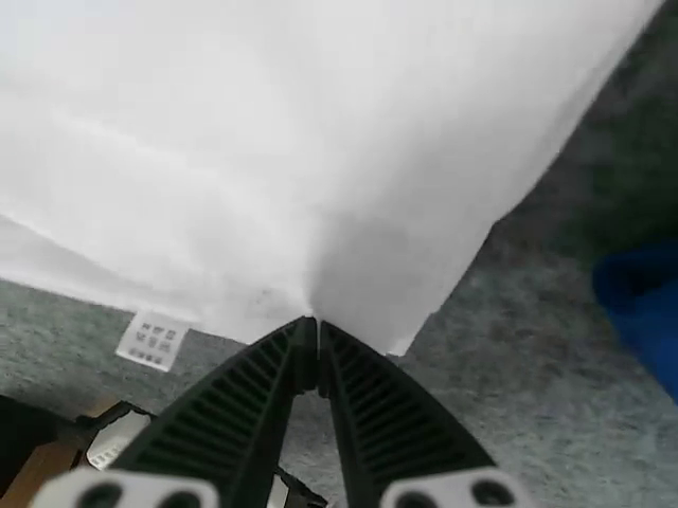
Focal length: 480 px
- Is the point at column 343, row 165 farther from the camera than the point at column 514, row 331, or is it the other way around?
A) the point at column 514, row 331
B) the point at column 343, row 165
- A
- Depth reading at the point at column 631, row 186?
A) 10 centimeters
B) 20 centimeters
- A
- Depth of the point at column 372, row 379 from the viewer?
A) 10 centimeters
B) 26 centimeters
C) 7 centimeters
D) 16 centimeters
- A
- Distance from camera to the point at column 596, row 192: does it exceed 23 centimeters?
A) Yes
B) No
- B
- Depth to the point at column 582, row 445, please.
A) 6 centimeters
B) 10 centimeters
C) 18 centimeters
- C
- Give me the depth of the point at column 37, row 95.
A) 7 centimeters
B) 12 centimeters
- B
